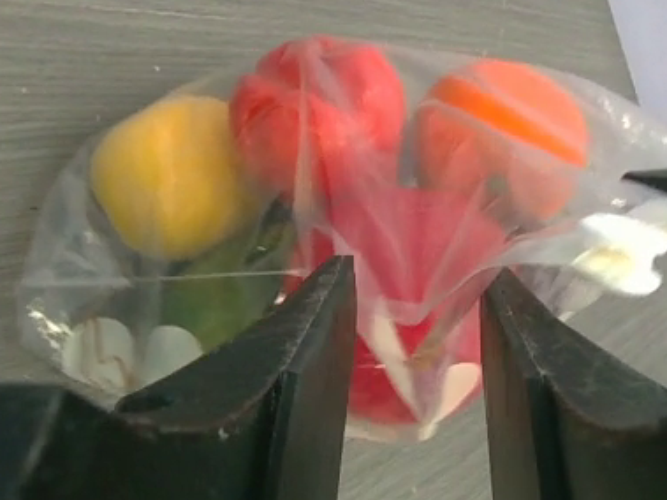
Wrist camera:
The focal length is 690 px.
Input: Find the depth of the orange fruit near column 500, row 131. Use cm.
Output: around 20.4 centimetres
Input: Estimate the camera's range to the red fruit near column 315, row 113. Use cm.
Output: around 22.3 centimetres
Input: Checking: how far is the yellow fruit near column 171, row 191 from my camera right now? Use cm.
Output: around 23.7 centimetres
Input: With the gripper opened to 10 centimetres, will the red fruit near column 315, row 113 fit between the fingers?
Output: yes
